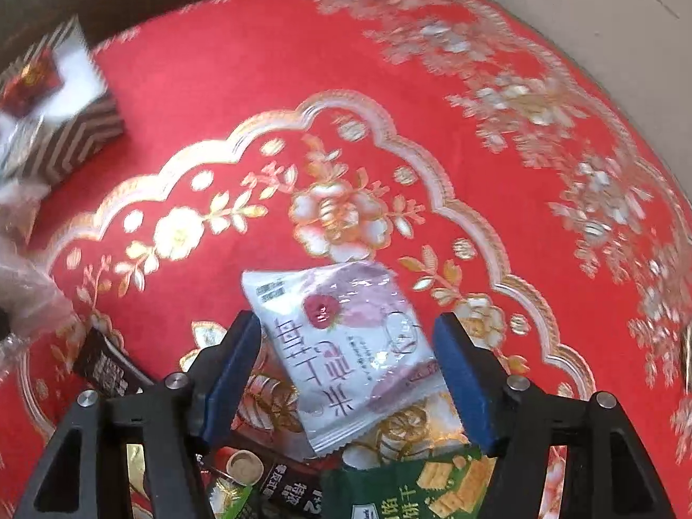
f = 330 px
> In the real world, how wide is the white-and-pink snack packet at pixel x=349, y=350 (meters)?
0.055
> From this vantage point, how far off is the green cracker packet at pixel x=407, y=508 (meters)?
0.096
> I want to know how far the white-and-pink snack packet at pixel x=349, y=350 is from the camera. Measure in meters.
0.118
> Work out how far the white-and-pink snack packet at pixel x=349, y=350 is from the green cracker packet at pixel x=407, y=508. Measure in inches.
2.9
